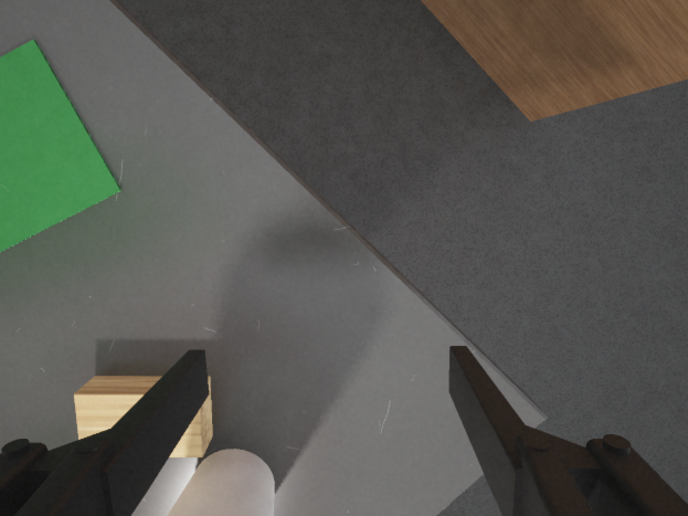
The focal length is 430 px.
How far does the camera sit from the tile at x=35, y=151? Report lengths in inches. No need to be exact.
9 inches
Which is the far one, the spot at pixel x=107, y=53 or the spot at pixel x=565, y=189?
the spot at pixel x=565, y=189
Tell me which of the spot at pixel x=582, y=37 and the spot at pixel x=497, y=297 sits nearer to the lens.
the spot at pixel x=582, y=37
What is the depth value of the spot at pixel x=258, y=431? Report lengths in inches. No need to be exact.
10 inches
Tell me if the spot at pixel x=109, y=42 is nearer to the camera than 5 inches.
no
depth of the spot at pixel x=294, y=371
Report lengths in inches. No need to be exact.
10 inches
